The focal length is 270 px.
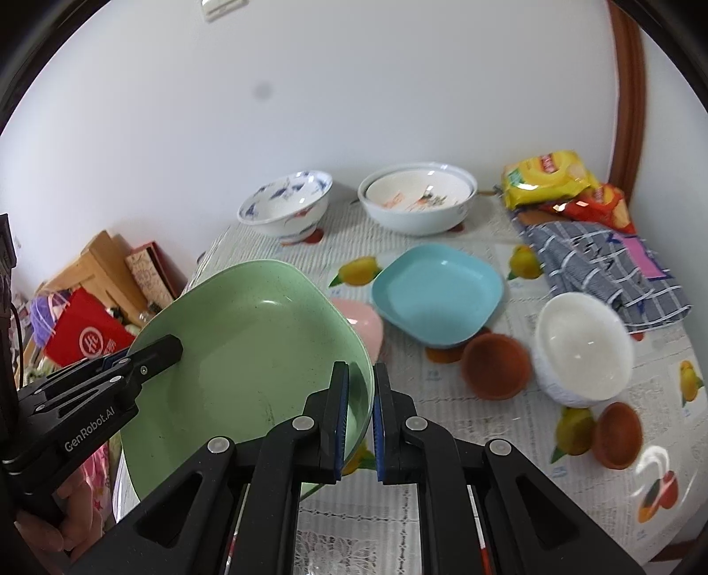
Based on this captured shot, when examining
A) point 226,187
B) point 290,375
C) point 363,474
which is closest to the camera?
point 290,375

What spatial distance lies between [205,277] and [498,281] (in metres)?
0.498

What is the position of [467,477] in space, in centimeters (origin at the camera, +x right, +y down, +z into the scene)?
(3.1, 5.0, 6.2)

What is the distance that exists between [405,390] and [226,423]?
0.595 ft

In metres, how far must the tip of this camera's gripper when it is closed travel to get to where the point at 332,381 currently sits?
0.032

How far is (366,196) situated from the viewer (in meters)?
0.433

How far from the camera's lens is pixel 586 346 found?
23.4cm

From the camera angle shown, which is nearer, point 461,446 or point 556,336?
point 461,446

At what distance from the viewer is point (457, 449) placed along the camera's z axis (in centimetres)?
6.3

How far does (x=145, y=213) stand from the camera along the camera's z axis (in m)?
0.576

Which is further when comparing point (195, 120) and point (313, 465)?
point (195, 120)

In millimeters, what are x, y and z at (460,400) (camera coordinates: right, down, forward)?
(99, 98, 244)

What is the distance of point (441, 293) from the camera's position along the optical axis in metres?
0.330

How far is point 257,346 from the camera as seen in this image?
15.3 cm

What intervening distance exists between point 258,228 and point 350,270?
0.574 ft

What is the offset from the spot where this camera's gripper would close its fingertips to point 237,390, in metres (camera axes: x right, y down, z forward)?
(-0.072, 0.015, 0.012)

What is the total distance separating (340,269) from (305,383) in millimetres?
269

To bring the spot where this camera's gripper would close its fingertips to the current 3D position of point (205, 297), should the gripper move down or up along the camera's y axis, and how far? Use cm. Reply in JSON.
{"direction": "up", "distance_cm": 3.9}

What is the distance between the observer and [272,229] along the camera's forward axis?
41.4cm

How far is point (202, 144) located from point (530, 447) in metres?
0.749

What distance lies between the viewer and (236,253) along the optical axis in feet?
1.632

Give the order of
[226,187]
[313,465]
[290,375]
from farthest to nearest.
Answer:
[226,187] → [290,375] → [313,465]

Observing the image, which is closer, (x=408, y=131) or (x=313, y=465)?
(x=313, y=465)

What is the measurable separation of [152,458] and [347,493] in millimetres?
170

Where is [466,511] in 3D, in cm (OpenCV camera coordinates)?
(2.3, 4.5, 4.2)

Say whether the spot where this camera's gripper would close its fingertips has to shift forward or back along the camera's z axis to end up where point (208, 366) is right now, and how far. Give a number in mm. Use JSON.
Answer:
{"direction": "forward", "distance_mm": 21}

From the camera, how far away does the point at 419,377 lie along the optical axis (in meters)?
0.271
